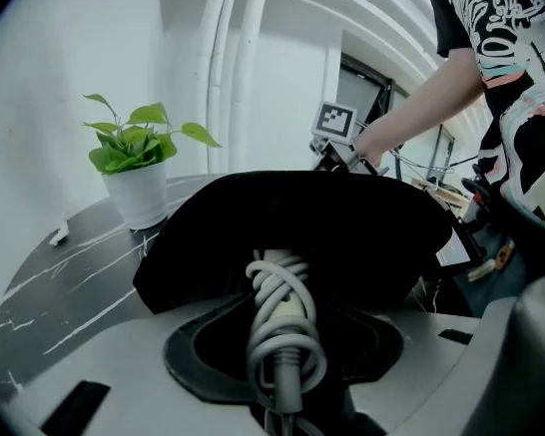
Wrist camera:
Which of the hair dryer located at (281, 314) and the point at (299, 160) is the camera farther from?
point at (299, 160)

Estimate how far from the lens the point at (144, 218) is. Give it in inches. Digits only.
7.8

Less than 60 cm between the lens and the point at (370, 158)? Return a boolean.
true

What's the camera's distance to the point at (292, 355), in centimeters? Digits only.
6.4

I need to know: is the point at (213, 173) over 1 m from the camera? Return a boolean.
false

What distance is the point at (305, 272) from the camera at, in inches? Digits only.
3.9

